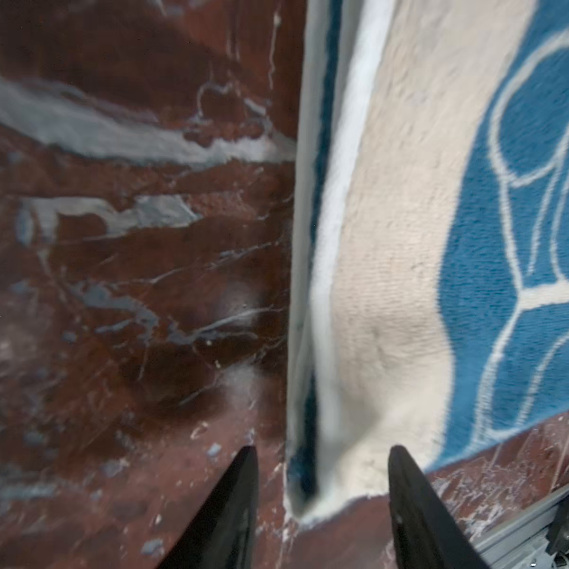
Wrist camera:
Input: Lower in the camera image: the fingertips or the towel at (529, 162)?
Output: the fingertips
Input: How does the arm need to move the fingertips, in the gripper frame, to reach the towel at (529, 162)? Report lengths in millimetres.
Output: right 74 millimeters / up 73 millimeters / forward 55 millimeters
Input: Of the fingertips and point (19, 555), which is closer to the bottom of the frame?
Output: point (19, 555)
